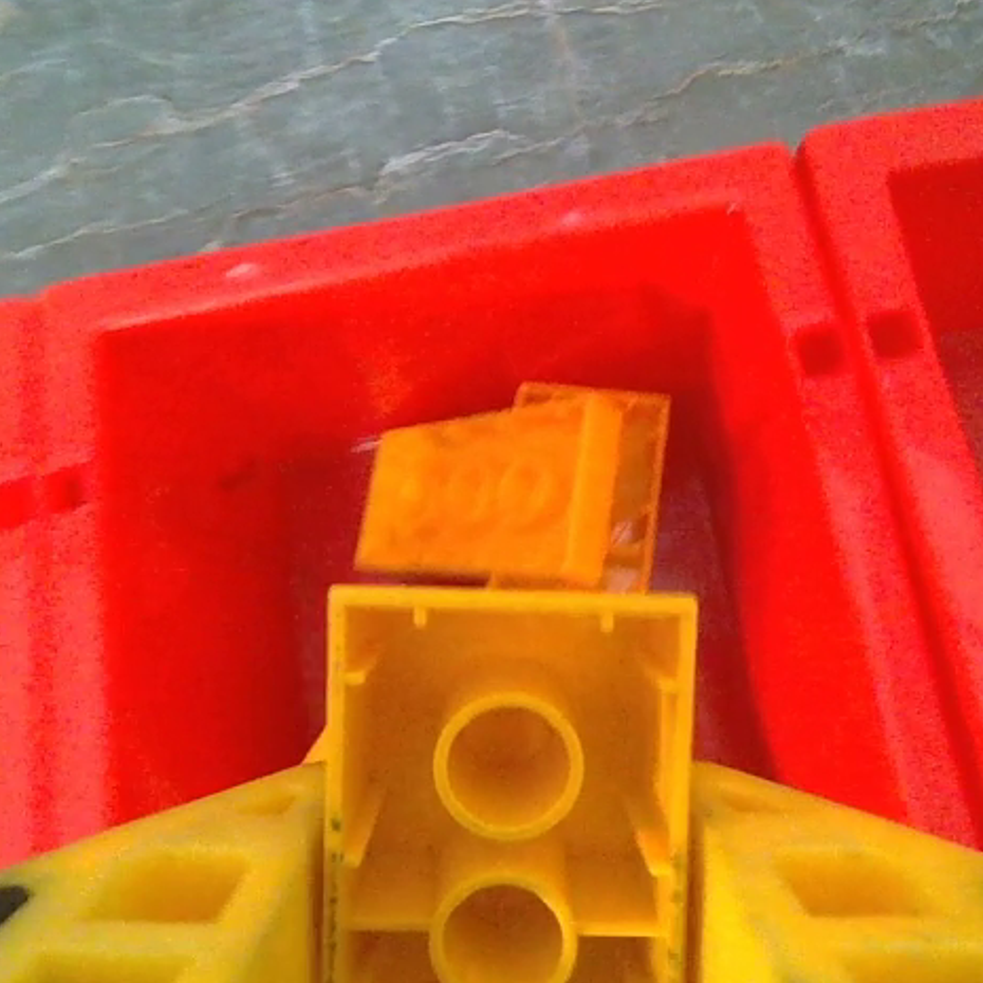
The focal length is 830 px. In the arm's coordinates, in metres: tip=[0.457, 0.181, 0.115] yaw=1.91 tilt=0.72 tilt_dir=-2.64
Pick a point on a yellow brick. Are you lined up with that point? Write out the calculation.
Yellow brick: pixel (512, 774)
Where the gripper would land if lowered vertically: (513, 800)
Error right in the image ≈ 0.001 m
Error up in the image ≈ 0.004 m
Image right, in the arm's axes = (cos(yaw), sin(yaw)) = (cos(1.91), sin(1.91)) = (-0.333, 0.943)
Image up, in the arm's axes = (-sin(yaw), cos(yaw)) = (-0.943, -0.333)
Move = error right · image right + error up · image up = 0.001 · (-0.333, 0.943) + 0.004 · (-0.943, -0.333) = (-0.004, 0.000) m
Goal = tip + move = (0.457, 0.181) + (-0.004, 0.000) = (0.453, 0.181) m
Length of the move = √((-0.004)² + 0.000²) = 0.004 m
Lined up (within 0.02 m)? 0.004 < 0.02, so yes
